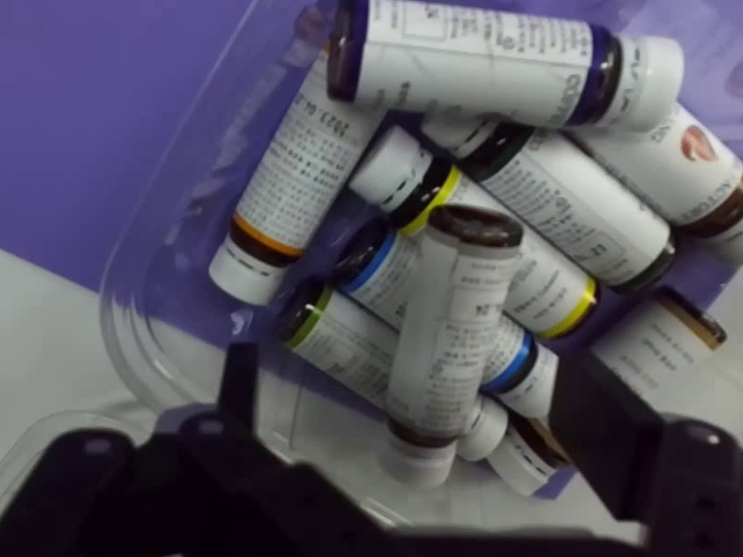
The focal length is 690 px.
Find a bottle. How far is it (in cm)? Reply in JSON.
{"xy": [436, 59], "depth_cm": 15.0}
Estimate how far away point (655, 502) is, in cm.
9.4
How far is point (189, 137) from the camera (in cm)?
20.7
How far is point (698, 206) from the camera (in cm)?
18.4
